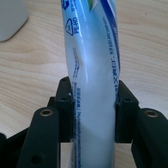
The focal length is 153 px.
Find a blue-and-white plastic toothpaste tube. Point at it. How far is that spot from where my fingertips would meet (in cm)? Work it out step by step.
Where the fingertips would meet: pixel (89, 92), depth ~ 11.2 cm
Blue-and-white plastic toothpaste tube: pixel (94, 70), depth ~ 7.5 cm
Forward = object depth - fingertip depth = 7.5 - 11.2 = -3.7 cm
Right of the fingertips ~ -0.1 cm
Down from the fingertips ~ -1.3 cm
Total distance = sqrt(forward**2 + right**2 + down**2) = sqrt((-3.7)**2 + (-0.1)**2 + (-1.3)**2) = 3.9 cm
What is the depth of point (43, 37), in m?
0.22
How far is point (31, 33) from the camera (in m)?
0.22
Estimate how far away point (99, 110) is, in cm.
7.8
